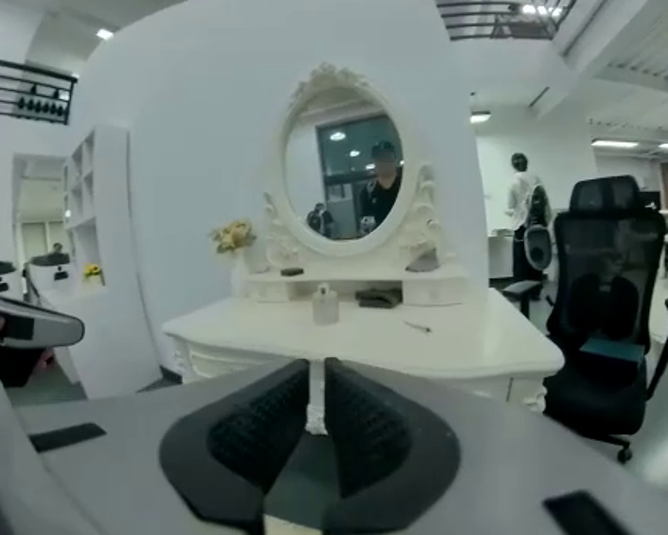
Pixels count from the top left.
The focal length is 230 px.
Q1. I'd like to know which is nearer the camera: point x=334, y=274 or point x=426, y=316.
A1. point x=426, y=316

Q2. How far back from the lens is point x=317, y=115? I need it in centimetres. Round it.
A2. 80 centimetres

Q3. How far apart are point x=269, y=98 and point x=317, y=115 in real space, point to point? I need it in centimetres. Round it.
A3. 25 centimetres

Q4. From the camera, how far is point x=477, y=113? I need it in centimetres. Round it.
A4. 262 centimetres

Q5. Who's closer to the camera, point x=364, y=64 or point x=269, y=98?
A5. point x=364, y=64

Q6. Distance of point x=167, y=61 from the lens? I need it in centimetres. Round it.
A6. 98 centimetres

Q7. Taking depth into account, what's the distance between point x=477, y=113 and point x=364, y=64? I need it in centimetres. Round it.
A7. 302 centimetres

